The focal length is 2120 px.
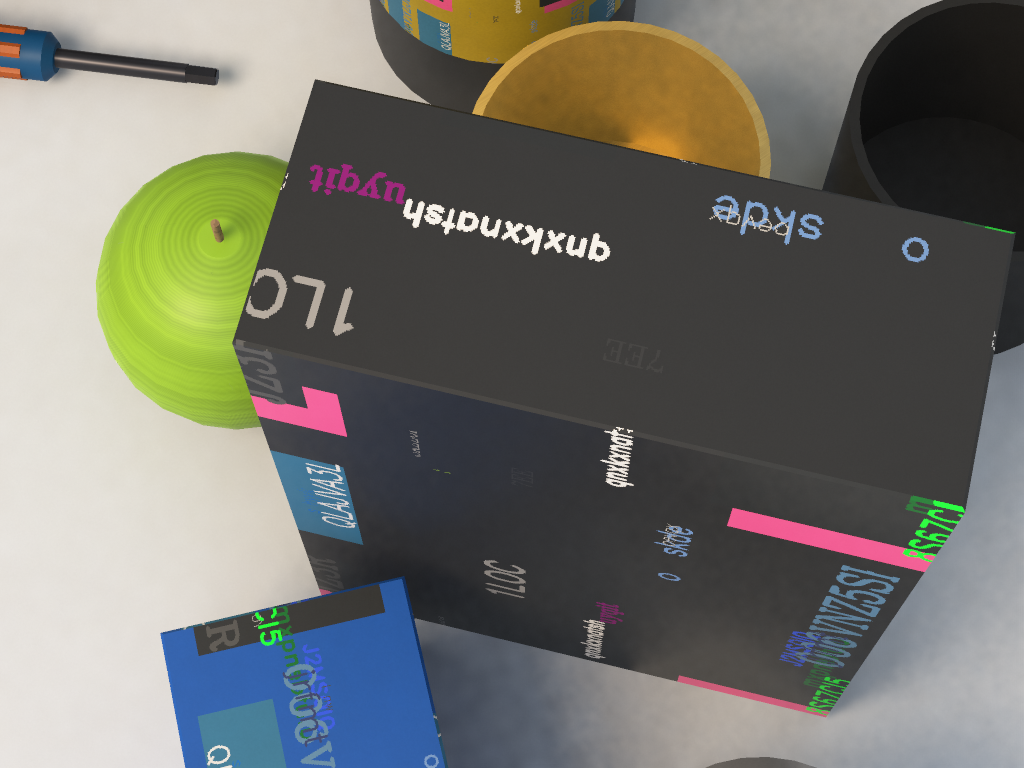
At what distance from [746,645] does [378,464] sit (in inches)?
5.09

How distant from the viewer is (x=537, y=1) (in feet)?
2.043

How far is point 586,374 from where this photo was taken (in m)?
0.437

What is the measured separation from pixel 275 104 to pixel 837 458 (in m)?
0.319

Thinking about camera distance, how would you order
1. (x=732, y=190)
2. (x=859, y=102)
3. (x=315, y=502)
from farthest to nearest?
(x=859, y=102) > (x=315, y=502) > (x=732, y=190)

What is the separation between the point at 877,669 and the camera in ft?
2.065

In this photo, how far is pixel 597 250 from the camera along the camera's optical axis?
0.447 metres

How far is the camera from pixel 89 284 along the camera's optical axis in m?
0.673

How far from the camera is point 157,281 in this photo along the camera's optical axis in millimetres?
596

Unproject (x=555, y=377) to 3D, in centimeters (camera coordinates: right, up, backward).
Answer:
(0.9, 0.1, -43.7)

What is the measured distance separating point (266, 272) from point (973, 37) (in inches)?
11.17

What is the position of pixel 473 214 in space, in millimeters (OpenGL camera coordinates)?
(-8, 36, -450)

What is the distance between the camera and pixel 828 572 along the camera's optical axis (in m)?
0.488

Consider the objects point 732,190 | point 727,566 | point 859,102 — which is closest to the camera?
point 732,190

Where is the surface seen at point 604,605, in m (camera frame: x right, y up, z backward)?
(0.025, -0.059, -0.566)

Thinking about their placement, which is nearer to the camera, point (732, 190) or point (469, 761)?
point (732, 190)

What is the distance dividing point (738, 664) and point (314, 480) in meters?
0.142

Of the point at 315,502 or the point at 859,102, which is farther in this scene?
the point at 859,102

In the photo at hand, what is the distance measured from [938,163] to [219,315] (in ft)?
0.795

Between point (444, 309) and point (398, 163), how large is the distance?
0.035 m

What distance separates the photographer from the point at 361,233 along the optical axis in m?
0.449

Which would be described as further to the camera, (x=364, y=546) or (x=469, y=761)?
(x=469, y=761)

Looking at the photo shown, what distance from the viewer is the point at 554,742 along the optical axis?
622mm
